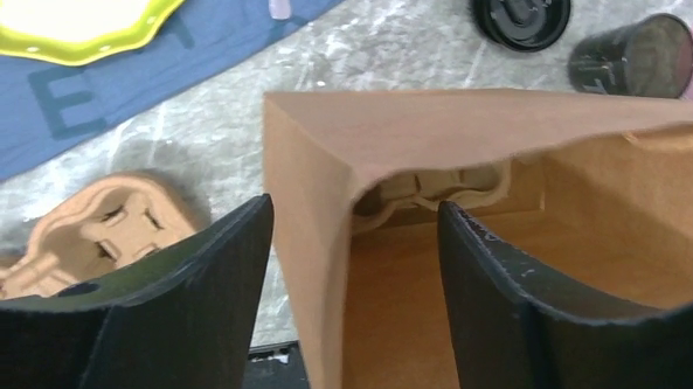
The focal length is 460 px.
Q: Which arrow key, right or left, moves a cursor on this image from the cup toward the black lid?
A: left
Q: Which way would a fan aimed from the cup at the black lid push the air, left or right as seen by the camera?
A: left
